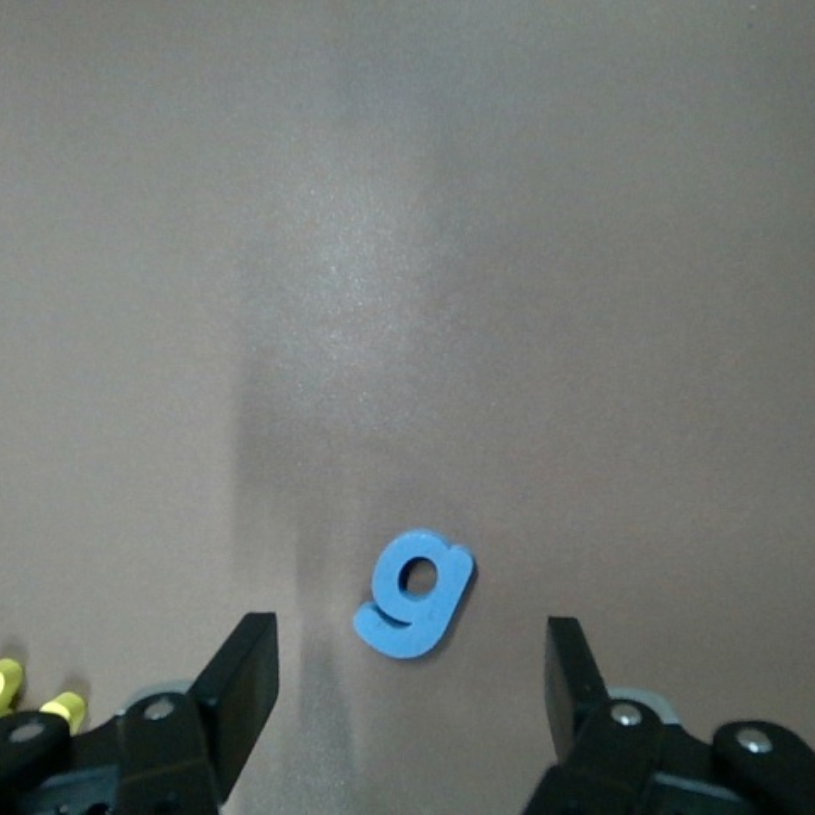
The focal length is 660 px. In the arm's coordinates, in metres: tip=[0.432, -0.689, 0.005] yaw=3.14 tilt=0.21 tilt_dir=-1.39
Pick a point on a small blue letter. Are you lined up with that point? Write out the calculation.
Small blue letter: at (403, 623)
Going straight down, the gripper lands at: (412, 657)
Error right in the picture ≈ -0.003 m
Error up in the picture ≈ 0.008 m
Picture right, in the arm's axes = (cos(yaw), sin(yaw)) = (cos(3.14), sin(3.14)) = (-1.000, 0.002)
Picture up, in the arm's axes = (-sin(yaw), cos(yaw)) = (-0.002, -1.000)
Move = error right * picture right + error up * picture up = -0.003 * (-1.000, 0.002) + 0.008 * (-0.002, -1.000) = (0.003, -0.008) m
Goal = tip + move = (0.432, -0.689) + (0.003, -0.008) = (0.435, -0.697) m
Length of the move = sqrt(0.003^2 + (-0.008)^2) = 0.009 m
Lined up (within 0.02 m)? 0.009 < 0.02, so yes
